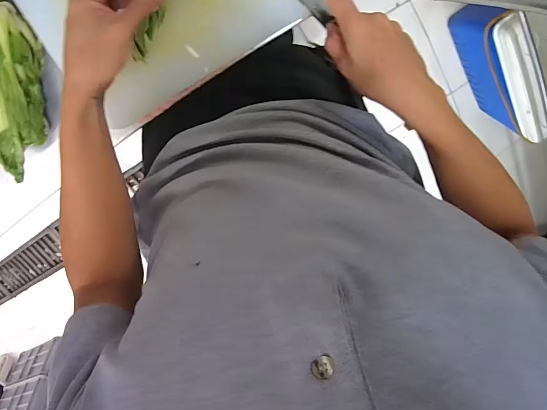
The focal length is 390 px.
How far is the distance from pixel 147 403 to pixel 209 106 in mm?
442

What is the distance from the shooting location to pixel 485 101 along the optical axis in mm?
1327

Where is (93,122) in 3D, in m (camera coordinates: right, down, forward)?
(-0.160, -0.071, 0.313)

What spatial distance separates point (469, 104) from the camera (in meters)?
1.413

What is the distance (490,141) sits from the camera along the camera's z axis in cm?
156.2

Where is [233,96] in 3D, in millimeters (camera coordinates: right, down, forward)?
(-57, -156, 545)

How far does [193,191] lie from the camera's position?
0.339 metres

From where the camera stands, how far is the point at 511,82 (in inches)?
40.29

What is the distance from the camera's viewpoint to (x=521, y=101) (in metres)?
1.037

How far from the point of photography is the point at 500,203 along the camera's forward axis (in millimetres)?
349

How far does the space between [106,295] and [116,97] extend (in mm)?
218

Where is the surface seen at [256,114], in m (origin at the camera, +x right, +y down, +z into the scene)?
(-0.016, -0.090, 0.381)

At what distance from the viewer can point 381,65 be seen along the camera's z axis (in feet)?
1.022

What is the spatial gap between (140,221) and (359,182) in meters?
0.266

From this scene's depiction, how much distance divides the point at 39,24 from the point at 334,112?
1.154 feet

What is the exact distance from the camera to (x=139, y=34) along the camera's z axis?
0.347 m

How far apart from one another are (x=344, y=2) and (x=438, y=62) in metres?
1.197
